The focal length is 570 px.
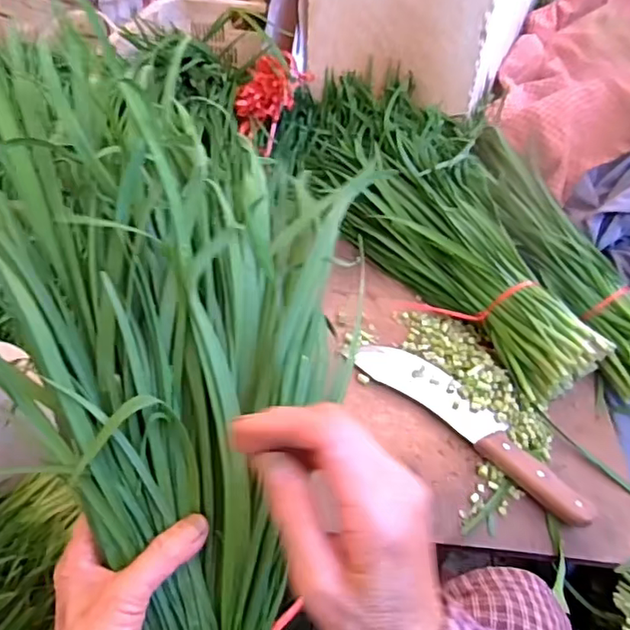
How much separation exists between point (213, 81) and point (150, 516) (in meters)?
0.715

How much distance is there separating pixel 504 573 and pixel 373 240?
0.446m

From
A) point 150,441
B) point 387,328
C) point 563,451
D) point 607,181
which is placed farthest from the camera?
point 607,181

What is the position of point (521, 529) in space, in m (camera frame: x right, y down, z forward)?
(0.195, 0.206, 0.533)

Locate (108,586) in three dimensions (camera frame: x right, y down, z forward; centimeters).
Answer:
(-11.3, 14.9, 29.2)

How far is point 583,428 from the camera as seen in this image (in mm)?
634

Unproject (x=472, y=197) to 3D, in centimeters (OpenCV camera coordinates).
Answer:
(20.4, -14.9, 77.6)

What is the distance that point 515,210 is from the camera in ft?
2.459

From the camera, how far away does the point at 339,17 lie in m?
0.861

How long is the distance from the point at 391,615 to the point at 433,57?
79.8 centimetres

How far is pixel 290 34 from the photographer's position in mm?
905

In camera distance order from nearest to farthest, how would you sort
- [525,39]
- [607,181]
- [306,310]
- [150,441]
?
[150,441]
[306,310]
[607,181]
[525,39]

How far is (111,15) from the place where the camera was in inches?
59.39

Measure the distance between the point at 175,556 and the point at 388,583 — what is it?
0.455 ft

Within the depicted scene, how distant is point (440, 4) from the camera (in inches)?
31.66

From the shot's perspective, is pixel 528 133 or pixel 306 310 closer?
pixel 306 310

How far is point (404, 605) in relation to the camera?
9.01 inches

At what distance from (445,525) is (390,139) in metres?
0.550

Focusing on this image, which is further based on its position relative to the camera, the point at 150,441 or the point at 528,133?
the point at 528,133

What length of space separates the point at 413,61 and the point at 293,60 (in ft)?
0.592

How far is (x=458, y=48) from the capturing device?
826 mm

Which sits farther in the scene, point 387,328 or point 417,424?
point 387,328

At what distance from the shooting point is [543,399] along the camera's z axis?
616 mm
